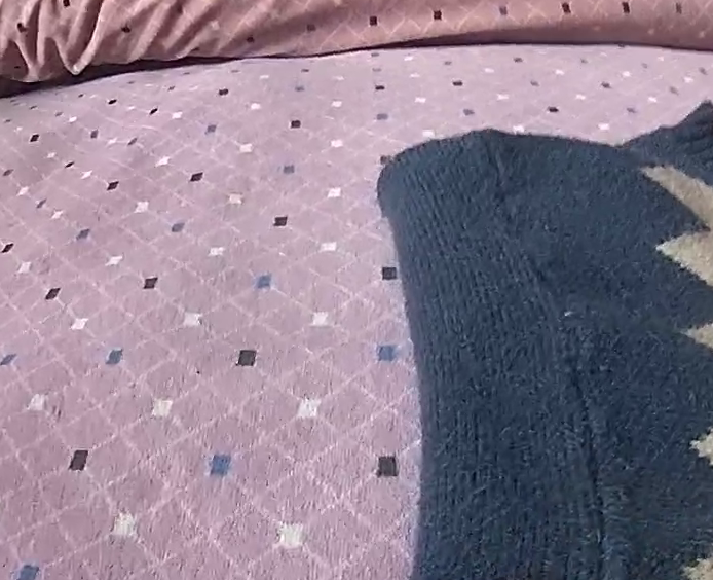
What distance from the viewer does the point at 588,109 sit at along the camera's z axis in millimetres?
371

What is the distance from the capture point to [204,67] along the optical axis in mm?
548

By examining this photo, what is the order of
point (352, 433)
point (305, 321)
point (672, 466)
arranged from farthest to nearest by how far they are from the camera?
point (305, 321)
point (352, 433)
point (672, 466)

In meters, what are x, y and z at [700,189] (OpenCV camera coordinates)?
(0.142, -0.046, 0.231)

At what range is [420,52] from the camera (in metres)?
0.487

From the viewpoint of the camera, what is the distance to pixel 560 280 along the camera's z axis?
18.5 cm

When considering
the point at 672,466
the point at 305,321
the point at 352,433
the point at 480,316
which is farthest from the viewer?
the point at 305,321

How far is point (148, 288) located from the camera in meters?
0.276

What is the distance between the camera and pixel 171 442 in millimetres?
201

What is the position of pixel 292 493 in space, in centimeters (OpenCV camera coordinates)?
(-1.8, 6.0, 18.2)

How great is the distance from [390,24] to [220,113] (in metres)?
0.180

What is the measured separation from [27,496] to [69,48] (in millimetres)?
462

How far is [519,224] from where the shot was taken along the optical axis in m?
0.208

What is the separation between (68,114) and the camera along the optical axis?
1.561 feet

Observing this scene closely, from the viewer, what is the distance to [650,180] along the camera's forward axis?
223 mm

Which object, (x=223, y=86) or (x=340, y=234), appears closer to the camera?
(x=340, y=234)

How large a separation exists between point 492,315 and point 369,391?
0.056 m

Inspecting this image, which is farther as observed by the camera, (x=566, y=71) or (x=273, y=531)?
(x=566, y=71)

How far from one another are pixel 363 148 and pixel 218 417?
196 mm

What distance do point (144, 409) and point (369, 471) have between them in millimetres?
85

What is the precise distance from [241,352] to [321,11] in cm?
35.6

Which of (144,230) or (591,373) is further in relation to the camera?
(144,230)

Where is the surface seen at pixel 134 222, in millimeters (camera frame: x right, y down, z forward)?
(-116, -38, 325)
